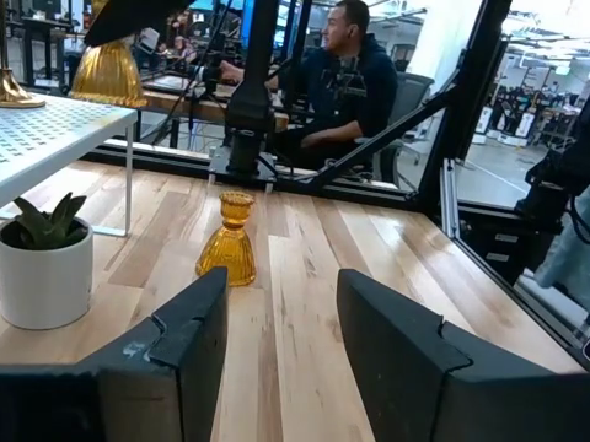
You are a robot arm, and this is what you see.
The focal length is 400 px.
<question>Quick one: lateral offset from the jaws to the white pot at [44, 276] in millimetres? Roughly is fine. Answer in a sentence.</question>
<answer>It comes to 176 mm left.</answer>
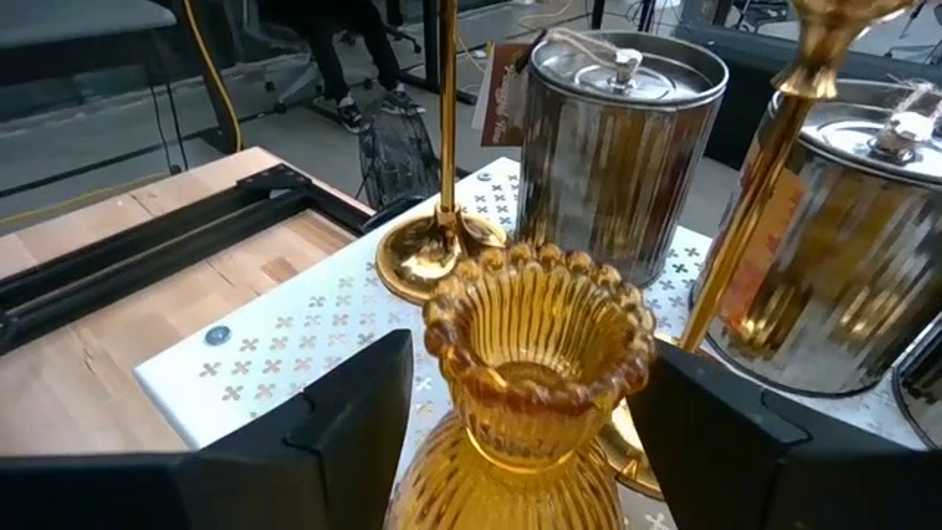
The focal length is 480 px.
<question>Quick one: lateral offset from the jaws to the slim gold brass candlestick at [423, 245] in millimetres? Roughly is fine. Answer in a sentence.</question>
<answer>It comes to 36 mm left.</answer>
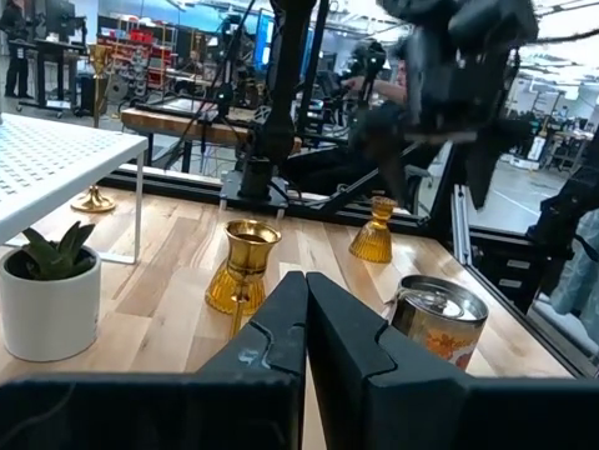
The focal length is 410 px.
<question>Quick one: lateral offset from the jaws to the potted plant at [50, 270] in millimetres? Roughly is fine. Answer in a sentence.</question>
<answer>It comes to 190 mm left.</answer>
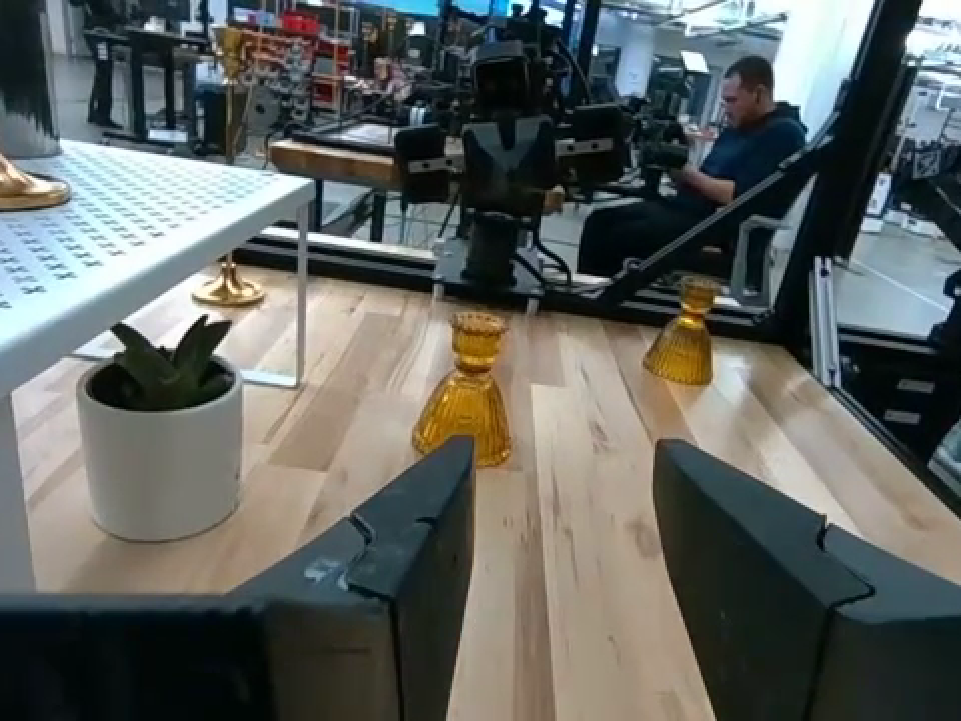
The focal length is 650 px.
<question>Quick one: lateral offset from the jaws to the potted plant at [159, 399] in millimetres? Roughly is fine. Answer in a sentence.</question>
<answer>It comes to 189 mm left.</answer>
